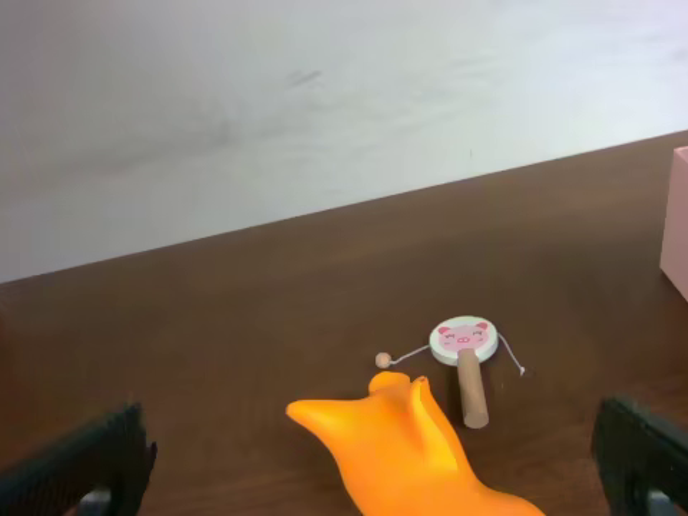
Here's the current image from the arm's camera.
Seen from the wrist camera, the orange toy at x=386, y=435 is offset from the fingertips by 0.5 cm right.
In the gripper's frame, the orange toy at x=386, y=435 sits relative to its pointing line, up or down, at 10.3 cm down.
